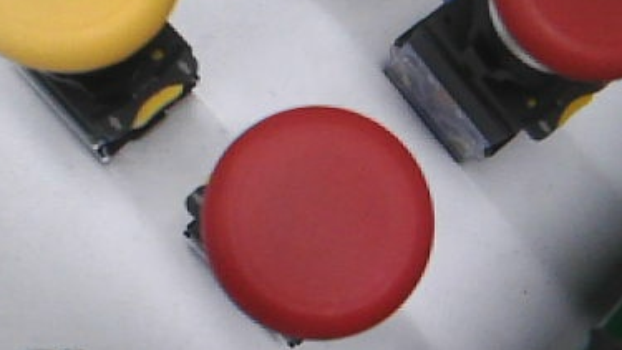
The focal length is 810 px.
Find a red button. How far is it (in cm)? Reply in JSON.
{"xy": [319, 216], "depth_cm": 13.0}
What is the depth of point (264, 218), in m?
0.129
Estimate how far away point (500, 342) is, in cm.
21.1
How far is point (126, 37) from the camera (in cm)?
13.0
